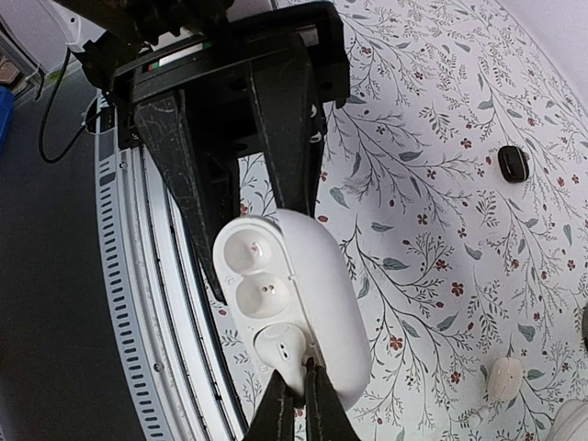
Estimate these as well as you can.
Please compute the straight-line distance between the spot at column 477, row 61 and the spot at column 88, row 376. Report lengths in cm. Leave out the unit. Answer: 75.7
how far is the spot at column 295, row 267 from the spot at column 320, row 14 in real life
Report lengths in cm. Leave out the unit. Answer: 9.5
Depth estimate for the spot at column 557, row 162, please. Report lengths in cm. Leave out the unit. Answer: 36.4
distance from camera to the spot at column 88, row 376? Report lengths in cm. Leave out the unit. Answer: 31.3
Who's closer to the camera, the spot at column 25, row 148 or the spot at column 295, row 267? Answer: spot at column 295, row 267
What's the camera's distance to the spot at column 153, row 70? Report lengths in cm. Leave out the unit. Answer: 10.4
